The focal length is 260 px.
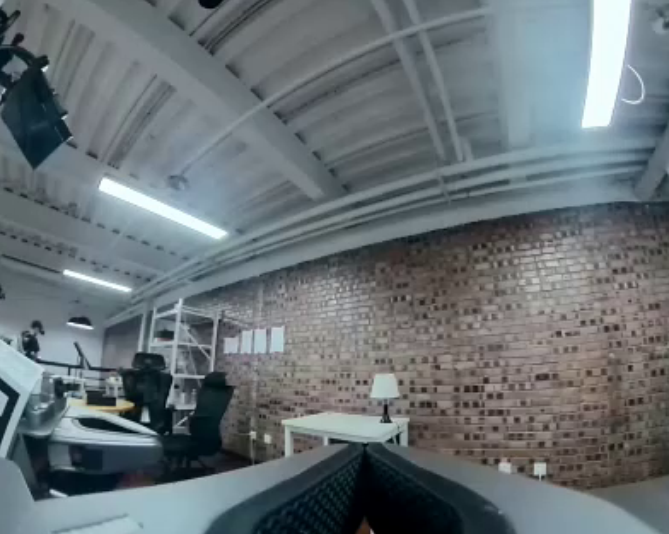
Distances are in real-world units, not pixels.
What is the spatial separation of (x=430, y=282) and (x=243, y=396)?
249.3 centimetres

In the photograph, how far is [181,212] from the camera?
204.6cm

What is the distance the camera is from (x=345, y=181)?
8.467ft

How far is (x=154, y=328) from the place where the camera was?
348.0 centimetres

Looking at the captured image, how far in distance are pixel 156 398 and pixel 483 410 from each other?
116.57 inches

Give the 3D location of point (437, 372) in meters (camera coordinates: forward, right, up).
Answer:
(1.734, 0.785, -0.796)

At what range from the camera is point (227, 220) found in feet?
10.696

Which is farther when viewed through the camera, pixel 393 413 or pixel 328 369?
pixel 328 369

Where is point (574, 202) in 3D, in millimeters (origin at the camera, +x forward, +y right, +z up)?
(1578, 1899, 625)

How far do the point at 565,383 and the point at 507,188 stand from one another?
153.7 centimetres

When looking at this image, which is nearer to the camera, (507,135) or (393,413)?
(507,135)

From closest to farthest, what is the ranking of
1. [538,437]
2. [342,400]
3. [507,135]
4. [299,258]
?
[538,437] → [507,135] → [342,400] → [299,258]

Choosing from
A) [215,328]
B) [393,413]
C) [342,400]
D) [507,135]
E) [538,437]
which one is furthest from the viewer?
[215,328]

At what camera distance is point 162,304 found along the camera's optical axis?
187.58 inches

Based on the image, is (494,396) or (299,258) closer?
(494,396)

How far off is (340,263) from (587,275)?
2.187 metres

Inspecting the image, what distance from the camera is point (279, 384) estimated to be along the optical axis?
2.532 metres

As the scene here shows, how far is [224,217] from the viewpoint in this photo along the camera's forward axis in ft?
10.486

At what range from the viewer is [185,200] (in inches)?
112.46

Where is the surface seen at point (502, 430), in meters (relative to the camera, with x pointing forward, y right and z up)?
(1.313, 1.165, -1.113)

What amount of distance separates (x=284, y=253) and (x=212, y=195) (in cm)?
104.5

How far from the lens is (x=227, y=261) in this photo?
3362mm

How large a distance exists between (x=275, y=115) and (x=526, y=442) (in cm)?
302.5
